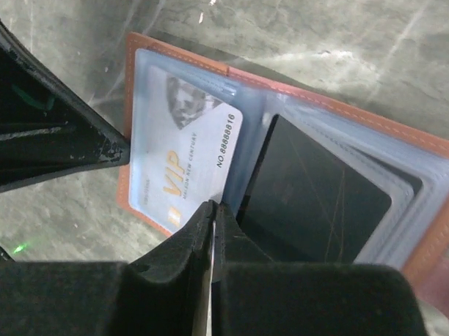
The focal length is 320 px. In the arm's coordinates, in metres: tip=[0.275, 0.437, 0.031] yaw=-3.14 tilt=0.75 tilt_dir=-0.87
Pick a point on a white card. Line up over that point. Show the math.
White card: at (186, 162)
Going straight down, the gripper lands at: (230, 198)
Error right in the picture ≈ -0.019 m
Error up in the picture ≈ 0.018 m
Picture right, in the arm's axes = (cos(yaw), sin(yaw)) = (cos(-3.14), sin(-3.14)) = (-1.000, -0.002)
Picture up, in the arm's axes = (-sin(yaw), cos(yaw)) = (0.002, -1.000)
Move = error right × picture right + error up × picture up = -0.019 × (-1.000, -0.002) + 0.018 × (0.002, -1.000) = (0.019, -0.018) m
Goal = tip + move = (0.275, 0.437) + (0.019, -0.018) = (0.294, 0.419) m
Length of the move = √(0.019² + (-0.018)²) = 0.026 m
Lined up to begin with (within 0.02 m)? 0.026 ≥ 0.02, so no
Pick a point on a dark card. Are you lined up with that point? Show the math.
Dark card: at (315, 192)
Going straight down, the gripper lands at: (230, 198)
Error right in the picture ≈ 0.045 m
Error up in the picture ≈ 0.016 m
Picture right, in the arm's axes = (cos(yaw), sin(yaw)) = (cos(-3.14), sin(-3.14)) = (-1.000, -0.002)
Picture up, in the arm's axes = (-sin(yaw), cos(yaw)) = (0.002, -1.000)
Move = error right × picture right + error up × picture up = 0.045 × (-1.000, -0.002) + 0.016 × (0.002, -1.000) = (-0.045, -0.016) m
Goal = tip + move = (0.275, 0.437) + (-0.045, -0.016) = (0.230, 0.421) m
Length of the move = √((-0.045)² + (-0.016)²) = 0.048 m
Lined up (within 0.02 m)? 0.048 ≥ 0.02, so no
